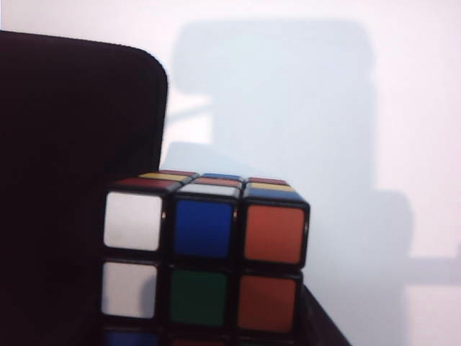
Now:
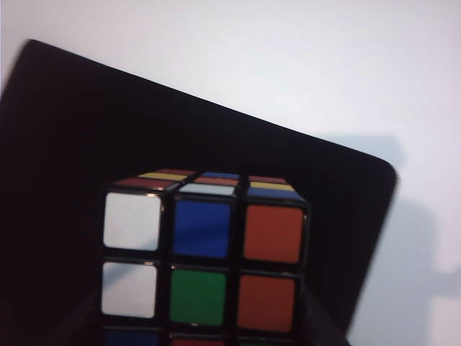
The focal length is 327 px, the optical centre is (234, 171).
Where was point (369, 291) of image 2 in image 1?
hidden
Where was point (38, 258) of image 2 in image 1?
out of view
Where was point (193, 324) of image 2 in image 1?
moved
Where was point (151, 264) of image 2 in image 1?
moved
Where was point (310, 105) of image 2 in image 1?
out of view
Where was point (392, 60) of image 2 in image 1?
out of view
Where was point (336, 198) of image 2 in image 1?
[81, 131]
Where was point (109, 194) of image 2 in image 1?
on the gripper
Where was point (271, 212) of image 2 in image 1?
moved
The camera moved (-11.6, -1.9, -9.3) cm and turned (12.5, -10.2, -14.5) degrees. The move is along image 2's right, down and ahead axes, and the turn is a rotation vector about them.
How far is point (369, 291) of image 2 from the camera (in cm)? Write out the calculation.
In image 1: hidden, so can't triangulate
Depth ≈ 23.8 cm
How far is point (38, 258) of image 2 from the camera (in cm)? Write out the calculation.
In image 1: out of view, so can't triangulate
Depth ≈ 29.2 cm
